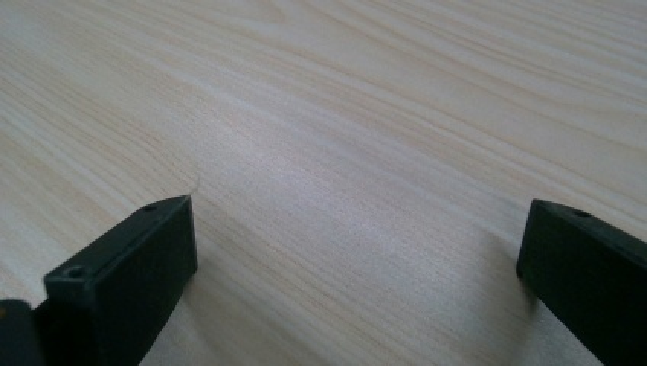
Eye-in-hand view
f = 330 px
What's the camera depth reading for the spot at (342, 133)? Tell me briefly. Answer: 118 millimetres from the camera.
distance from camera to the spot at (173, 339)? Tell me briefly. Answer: Estimated at 88 millimetres.
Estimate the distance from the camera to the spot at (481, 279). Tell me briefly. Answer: 94 millimetres or so.
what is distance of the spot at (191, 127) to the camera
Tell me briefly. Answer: 119 millimetres from the camera.
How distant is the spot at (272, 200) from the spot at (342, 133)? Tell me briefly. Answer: Somewhere around 35 millimetres.
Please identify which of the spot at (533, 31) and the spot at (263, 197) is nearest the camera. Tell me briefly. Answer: That would be the spot at (263, 197).
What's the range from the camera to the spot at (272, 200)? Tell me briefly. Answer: Maybe 106 millimetres.
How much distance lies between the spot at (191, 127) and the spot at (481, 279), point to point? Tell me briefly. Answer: Close to 107 millimetres.
